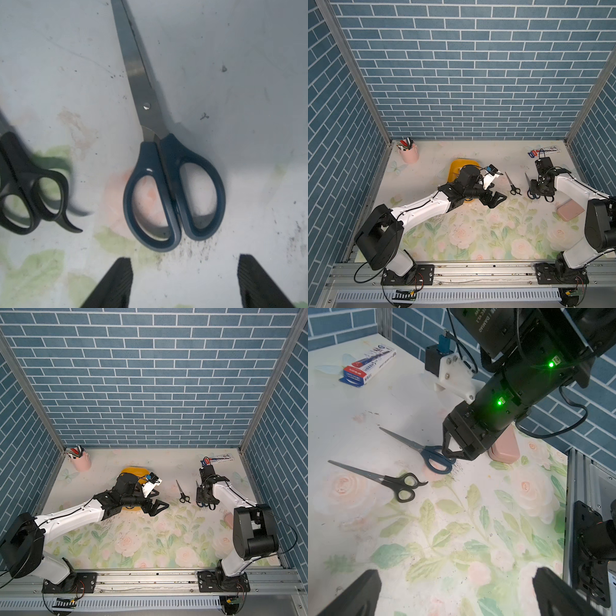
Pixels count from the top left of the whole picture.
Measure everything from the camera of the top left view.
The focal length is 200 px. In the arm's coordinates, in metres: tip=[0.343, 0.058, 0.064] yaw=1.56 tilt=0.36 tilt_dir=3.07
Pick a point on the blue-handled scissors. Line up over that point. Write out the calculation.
Blue-handled scissors: at (163, 180)
Going straight down, the gripper lands at: (177, 219)
Gap right in the picture ≈ -0.009 m
Gap up in the picture ≈ 0.026 m
Picture right, in the arm's axes = (cos(yaw), sin(yaw)) = (cos(1.56), sin(1.56)) = (0.011, 1.000)
Picture up, in the arm's axes = (-sin(yaw), cos(yaw)) = (-1.000, 0.011)
Move = gap right × picture right + gap up × picture up = -0.009 × (0.011, 1.000) + 0.026 × (-1.000, 0.011) = (-0.026, -0.009) m
Goal = tip + move = (0.343, 0.058) + (-0.026, -0.009) = (0.317, 0.049) m
Length of the move = √((-0.026)² + (-0.009)²) = 0.028 m
Already lined up (within 0.02 m)? 0.028 ≥ 0.02, so no
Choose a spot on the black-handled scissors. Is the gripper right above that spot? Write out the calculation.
Black-handled scissors: at (12, 160)
Going straight down, the gripper lands at: (177, 219)
Gap right in the picture ≈ -0.108 m
Gap up in the picture ≈ 0.037 m
Picture right, in the arm's axes = (cos(yaw), sin(yaw)) = (cos(1.56), sin(1.56)) = (0.011, 1.000)
Picture up, in the arm's axes = (-sin(yaw), cos(yaw)) = (-1.000, 0.011)
Move = gap right × picture right + gap up × picture up = -0.108 × (0.011, 1.000) + 0.037 × (-1.000, 0.011) = (-0.038, -0.108) m
Goal = tip + move = (0.343, 0.058) + (-0.038, -0.108) = (0.305, -0.050) m
Length of the move = √((-0.038)² + (-0.108)²) = 0.114 m
Lined up (within 0.02 m)? 0.114 ≥ 0.02, so no
